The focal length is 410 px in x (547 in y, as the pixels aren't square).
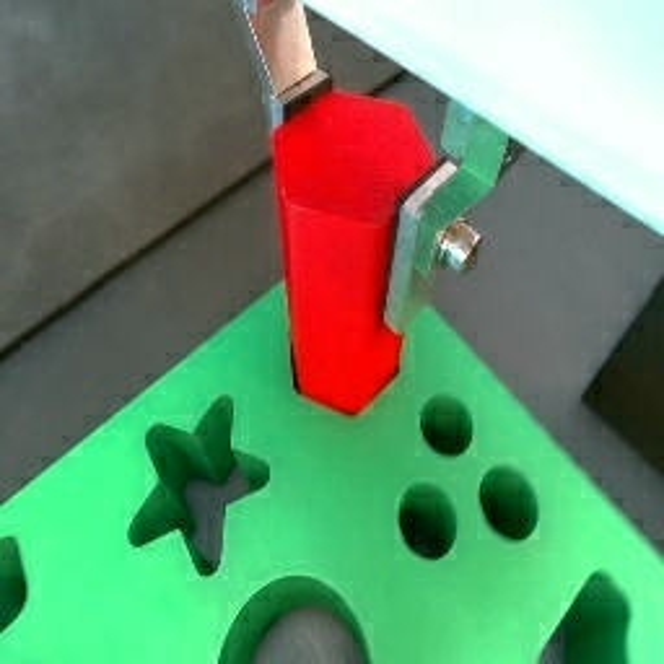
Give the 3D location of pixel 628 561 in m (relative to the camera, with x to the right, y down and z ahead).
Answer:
(0.107, 0.060, 0.141)

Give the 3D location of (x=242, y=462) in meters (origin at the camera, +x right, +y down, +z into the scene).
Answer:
(-0.035, 0.041, 0.173)

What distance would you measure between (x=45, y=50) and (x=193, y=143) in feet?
0.310

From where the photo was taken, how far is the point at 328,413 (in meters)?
0.172

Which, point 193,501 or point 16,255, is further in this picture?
point 16,255

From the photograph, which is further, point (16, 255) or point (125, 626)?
point (16, 255)

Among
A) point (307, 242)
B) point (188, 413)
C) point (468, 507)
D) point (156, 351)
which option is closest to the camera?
point (307, 242)

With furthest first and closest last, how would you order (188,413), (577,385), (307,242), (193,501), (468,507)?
1. (577,385)
2. (193,501)
3. (188,413)
4. (468,507)
5. (307,242)

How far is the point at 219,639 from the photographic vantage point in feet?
0.445

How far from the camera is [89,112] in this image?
0.265m

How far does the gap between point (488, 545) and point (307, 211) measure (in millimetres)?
110

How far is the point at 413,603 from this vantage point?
138mm

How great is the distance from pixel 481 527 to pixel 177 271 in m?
0.226

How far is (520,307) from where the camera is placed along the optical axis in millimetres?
254

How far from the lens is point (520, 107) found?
72 millimetres

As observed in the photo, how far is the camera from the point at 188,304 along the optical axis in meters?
0.269

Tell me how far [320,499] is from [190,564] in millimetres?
50

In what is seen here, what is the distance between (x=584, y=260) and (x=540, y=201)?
48 millimetres

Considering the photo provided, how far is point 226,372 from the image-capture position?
0.184 metres

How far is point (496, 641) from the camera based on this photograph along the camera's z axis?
0.432 feet

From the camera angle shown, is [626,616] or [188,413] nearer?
[626,616]

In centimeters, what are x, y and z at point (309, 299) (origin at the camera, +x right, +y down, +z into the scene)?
(-0.5, -0.9, 13.5)

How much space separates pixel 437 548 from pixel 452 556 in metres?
0.035
